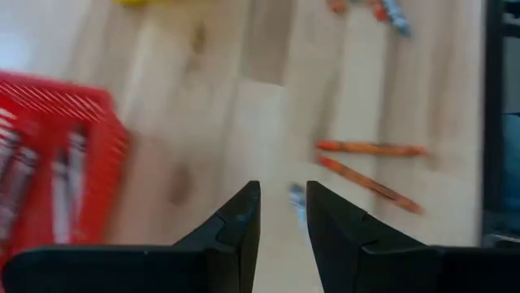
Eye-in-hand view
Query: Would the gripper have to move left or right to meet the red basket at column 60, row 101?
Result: left
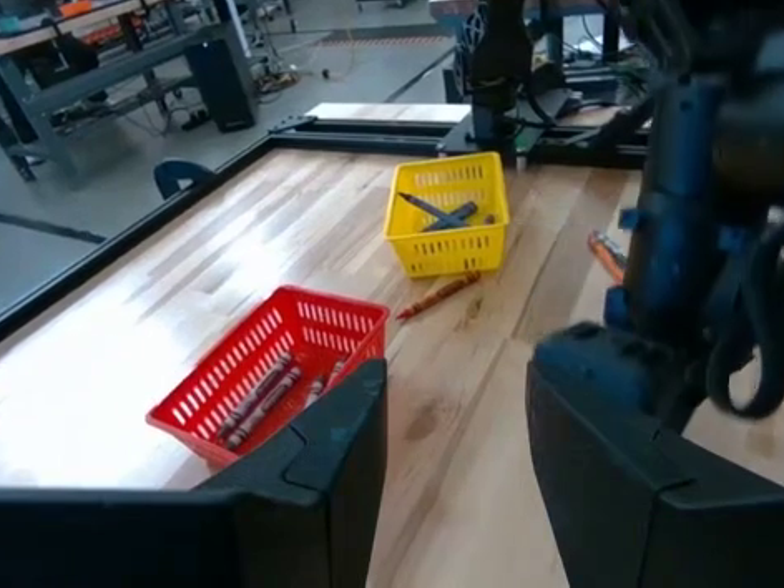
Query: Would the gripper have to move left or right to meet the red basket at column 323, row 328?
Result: left
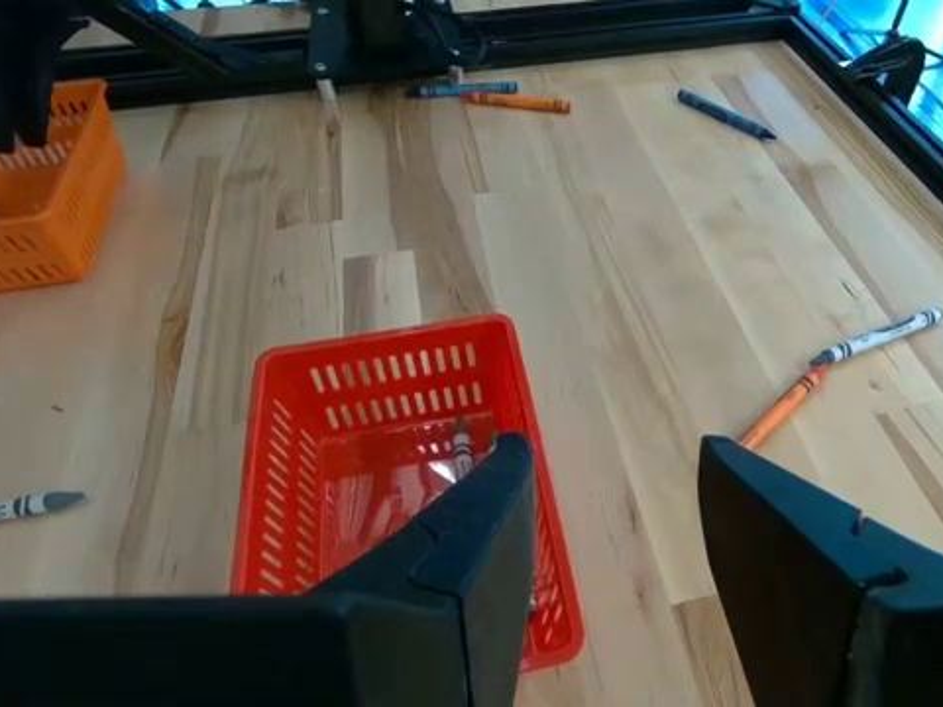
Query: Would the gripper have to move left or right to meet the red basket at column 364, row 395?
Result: left
